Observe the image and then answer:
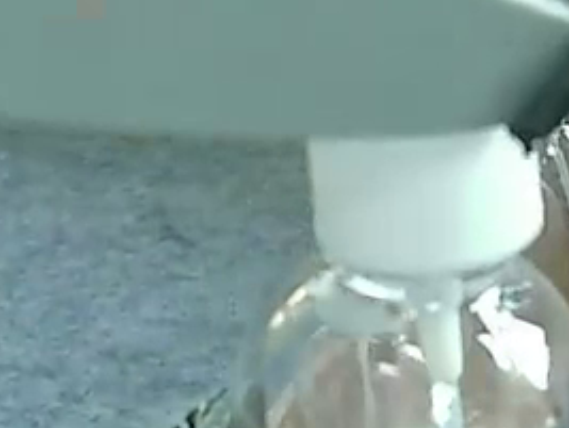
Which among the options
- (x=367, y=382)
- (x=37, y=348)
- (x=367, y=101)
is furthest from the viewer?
(x=37, y=348)

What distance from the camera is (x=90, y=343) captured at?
1.251 ft

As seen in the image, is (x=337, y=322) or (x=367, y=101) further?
(x=337, y=322)

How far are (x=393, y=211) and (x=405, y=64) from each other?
0.023 metres

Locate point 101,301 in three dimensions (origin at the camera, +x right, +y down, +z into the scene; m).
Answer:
(-0.072, 0.035, 0.400)

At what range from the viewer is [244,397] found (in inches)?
4.39

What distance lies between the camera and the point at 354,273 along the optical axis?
0.314 feet

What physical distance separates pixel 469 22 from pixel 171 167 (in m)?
0.414

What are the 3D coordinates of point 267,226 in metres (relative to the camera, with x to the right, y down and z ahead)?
(-0.007, 0.006, 0.424)

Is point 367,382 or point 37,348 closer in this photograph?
point 367,382

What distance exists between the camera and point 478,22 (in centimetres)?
6.9

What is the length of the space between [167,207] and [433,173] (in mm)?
369

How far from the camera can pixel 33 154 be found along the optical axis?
19.93 inches

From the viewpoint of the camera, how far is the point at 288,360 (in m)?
0.105

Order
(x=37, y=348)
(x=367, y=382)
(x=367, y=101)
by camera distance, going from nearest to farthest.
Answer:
(x=367, y=101) < (x=367, y=382) < (x=37, y=348)

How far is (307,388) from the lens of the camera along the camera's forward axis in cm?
10.3

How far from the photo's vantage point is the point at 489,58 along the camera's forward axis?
0.237 feet

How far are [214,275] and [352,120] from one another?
337 mm

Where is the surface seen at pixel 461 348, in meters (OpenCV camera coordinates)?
(0.018, 0.014, 0.095)

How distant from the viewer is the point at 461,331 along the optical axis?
9.5 centimetres

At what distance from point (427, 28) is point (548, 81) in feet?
0.050

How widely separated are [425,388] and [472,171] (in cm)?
2.4
